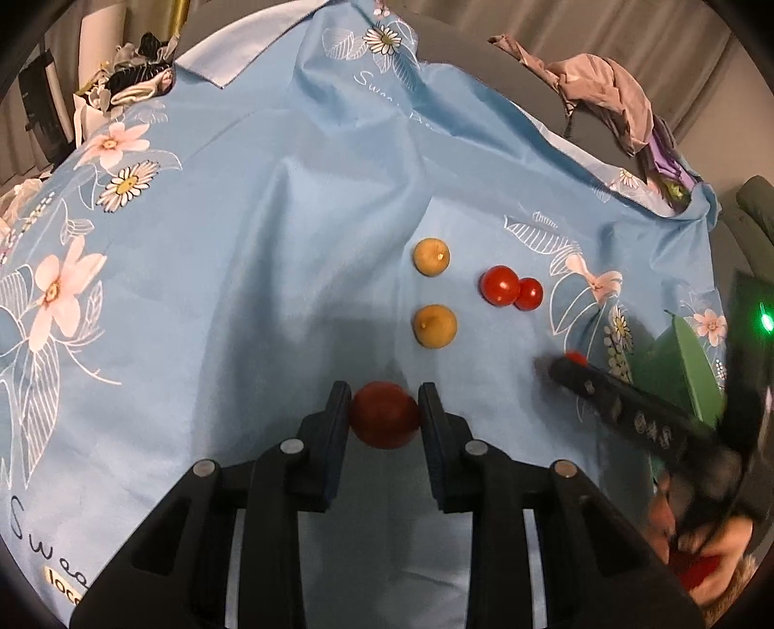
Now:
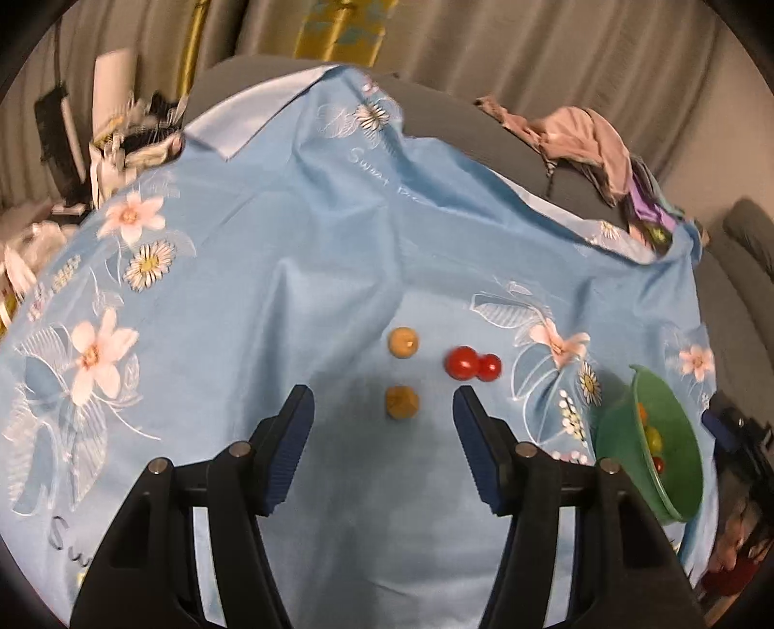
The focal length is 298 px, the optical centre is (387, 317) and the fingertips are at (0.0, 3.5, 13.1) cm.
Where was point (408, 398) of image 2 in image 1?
[442, 321]
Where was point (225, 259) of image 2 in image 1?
[214, 171]
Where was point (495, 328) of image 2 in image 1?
[530, 251]
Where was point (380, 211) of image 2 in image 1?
[398, 120]
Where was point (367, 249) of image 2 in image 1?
[384, 156]
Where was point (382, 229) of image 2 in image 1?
[401, 134]
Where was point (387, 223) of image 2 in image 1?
[406, 130]
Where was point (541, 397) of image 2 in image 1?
[583, 333]
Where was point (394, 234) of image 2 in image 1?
[415, 142]
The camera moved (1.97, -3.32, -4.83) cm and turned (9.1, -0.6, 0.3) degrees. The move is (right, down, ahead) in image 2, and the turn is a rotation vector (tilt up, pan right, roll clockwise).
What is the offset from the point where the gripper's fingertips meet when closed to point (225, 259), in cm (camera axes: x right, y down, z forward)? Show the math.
In image 1: (214, 171)
Lens distortion: too large to triangulate
Estimated depth ≈ 27.0 cm
Right of the camera ≈ -16.7 cm
Down from the camera ≈ -6.0 cm
From the fingertips = (right, down, depth) - fingertips = (-16.7, -6.0, 27.0) - (0.0, 3.5, 13.1) = (-16.7, -9.5, 13.9) cm
Between the fingers? no
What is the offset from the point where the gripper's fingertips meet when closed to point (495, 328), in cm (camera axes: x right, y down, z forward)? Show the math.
In image 1: (530, 251)
Lens distortion: too large to triangulate
Estimated depth ≈ 30.0 cm
Right of the camera ≈ 11.3 cm
Down from the camera ≈ 1.2 cm
From the fingertips = (right, down, depth) - fingertips = (11.3, 1.2, 30.0) - (0.0, 3.5, 13.1) = (11.3, -2.3, 16.9) cm
Between the fingers? no
